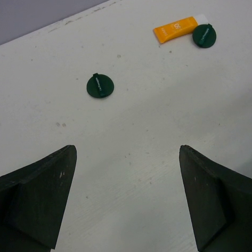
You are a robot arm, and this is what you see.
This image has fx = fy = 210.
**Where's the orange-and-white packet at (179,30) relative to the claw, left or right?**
right

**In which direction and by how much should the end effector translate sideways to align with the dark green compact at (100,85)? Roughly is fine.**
left: 0.06 meters

